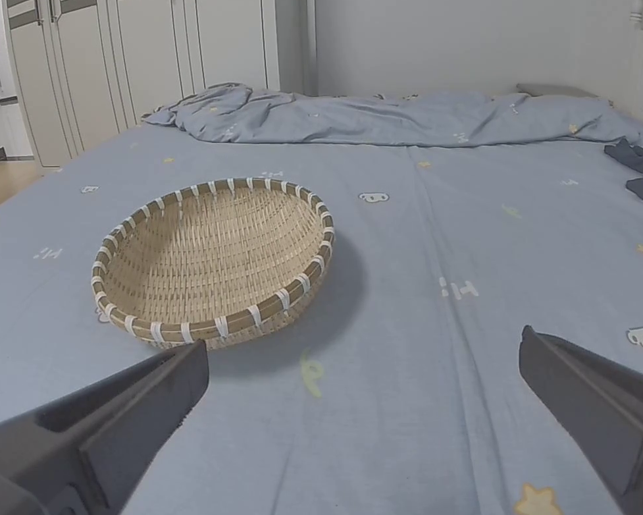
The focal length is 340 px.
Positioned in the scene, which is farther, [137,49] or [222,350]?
[137,49]

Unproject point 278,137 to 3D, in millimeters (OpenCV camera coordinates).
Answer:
(-113, -300, 832)

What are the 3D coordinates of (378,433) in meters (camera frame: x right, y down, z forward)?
(0.043, 0.145, 0.269)

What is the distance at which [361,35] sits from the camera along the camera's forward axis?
150.8 cm

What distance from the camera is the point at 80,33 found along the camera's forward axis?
1186 mm

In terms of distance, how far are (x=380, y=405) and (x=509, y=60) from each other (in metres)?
1.925

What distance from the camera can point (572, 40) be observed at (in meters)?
1.333

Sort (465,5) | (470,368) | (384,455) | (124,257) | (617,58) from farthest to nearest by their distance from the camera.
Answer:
(465,5)
(617,58)
(124,257)
(470,368)
(384,455)

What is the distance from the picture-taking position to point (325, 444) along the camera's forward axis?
0.267m

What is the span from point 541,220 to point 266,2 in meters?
1.224

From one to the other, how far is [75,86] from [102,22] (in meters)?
0.367

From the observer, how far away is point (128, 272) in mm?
395

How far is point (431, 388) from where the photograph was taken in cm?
29.6

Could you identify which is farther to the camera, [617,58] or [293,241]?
[617,58]

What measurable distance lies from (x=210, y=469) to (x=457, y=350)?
241 mm

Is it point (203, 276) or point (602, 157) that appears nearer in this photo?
point (203, 276)

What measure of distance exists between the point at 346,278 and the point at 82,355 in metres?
0.312

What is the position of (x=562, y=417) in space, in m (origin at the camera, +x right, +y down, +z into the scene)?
(0.059, 0.044, 0.073)

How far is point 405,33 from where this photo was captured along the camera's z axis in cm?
147.0

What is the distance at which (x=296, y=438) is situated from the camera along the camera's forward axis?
27.1 cm

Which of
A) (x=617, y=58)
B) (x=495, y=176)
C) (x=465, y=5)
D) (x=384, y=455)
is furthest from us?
(x=465, y=5)

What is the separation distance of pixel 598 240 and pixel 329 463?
1.576ft

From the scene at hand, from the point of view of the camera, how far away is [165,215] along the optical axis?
0.458 m
